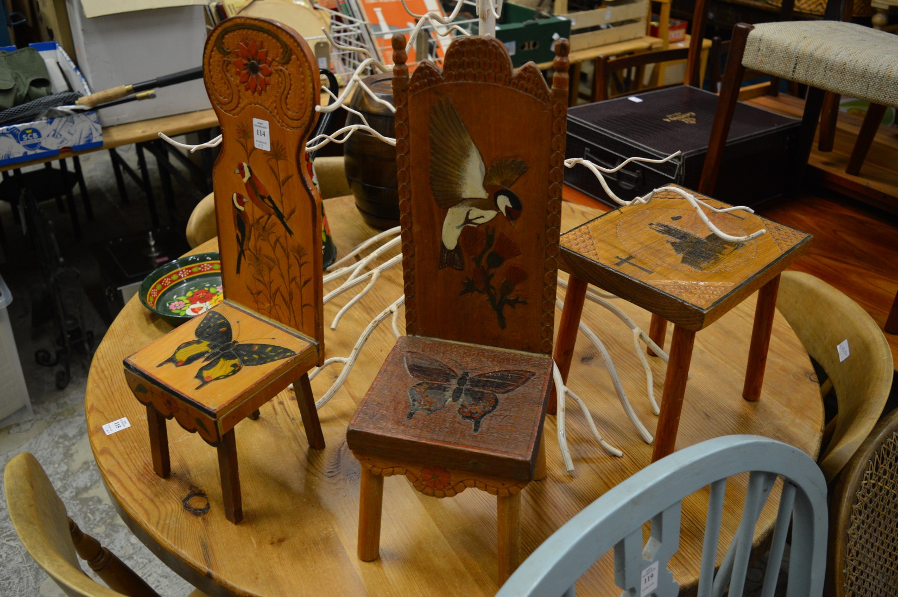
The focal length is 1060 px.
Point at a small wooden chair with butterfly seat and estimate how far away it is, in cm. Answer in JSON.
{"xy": [468, 287], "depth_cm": 147.7}
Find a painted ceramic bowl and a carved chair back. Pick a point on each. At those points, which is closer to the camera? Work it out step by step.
Painted ceramic bowl: at (183, 287), depth ≈ 194.3 cm
Carved chair back: at (267, 171), depth ≈ 149.0 cm
Depths: 149.0 < 194.3
Closer: carved chair back
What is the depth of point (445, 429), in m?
1.349
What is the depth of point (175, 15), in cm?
253.7
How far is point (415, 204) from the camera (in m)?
1.451
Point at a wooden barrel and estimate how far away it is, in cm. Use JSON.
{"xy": [373, 155], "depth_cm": 196.0}
